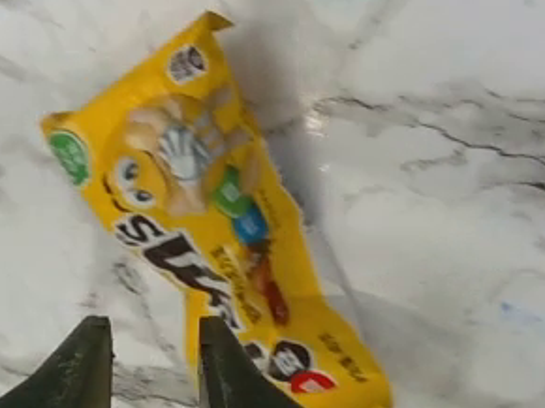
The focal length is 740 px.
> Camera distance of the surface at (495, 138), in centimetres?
About 18.5 centimetres
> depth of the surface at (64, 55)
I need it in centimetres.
About 21.9 centimetres
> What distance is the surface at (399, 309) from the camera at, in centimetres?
About 20.9 centimetres
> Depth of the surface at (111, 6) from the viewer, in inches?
About 8.2 inches
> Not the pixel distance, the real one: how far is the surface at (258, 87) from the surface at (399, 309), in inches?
About 2.9 inches
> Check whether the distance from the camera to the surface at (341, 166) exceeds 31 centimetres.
No
